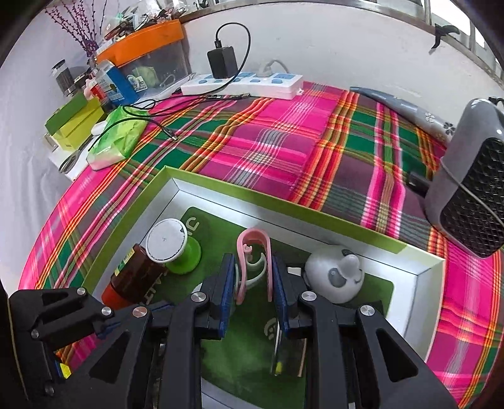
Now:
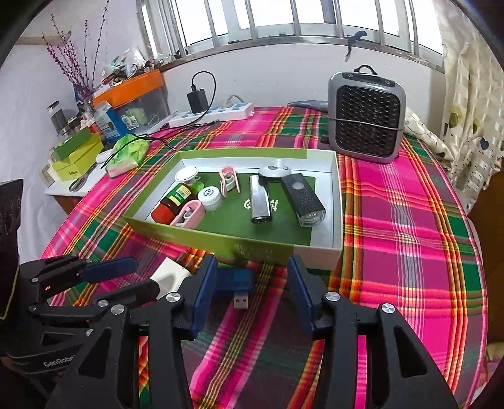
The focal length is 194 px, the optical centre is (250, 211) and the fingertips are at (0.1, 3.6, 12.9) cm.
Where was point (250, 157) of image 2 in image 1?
[297, 219]
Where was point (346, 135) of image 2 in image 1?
[457, 208]
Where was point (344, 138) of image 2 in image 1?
[452, 211]
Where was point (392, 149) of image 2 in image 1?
[493, 249]
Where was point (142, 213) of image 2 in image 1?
[104, 280]
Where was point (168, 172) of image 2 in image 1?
[149, 203]
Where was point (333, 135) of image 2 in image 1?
[441, 202]
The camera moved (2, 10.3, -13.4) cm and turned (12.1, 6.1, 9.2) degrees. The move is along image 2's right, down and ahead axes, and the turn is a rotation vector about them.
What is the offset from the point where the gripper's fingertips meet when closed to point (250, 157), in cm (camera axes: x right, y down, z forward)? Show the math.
Same point in image 1: (297, 219)
Lens distortion: small
Corrected for the turn = (297, 219) rotated by (-12.1, -6.1, -9.2) degrees = (281, 254)
Parallax in y = 254 - 157 = 97 px
Pixels from centre = 254 - 211 = 43 px
Depth = (focal length * move down - pixels from centre * move ahead) / parallax = (194 * 10.3 - 43 * (-13.4)) / 97 = (1998.2 - (-576.2)) / 97 = 2574.4 / 97 = 26.5 cm
Right of the camera: about 0.0 cm
Down from the camera: about -7.6 cm
Offset = (right, down, depth) - fingertips = (0.0, -7.6, 26.5) - (0.1, 3.6, 12.9) = (-0.1, -11.2, 13.6) cm
Is that point where the fingertips would close? no
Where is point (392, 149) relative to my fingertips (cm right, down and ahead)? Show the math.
Same point in image 1: (493, 249)
Lens distortion: too large to triangulate
Estimated depth: about 21.1 cm
Right of the camera: about 20.0 cm
Down from the camera: about -8.8 cm
Offset = (right, down, depth) - fingertips = (20.0, -8.8, 21.1) - (0.1, 3.6, 12.9) = (19.9, -12.4, 8.2) cm
Is that point where the fingertips would close? no
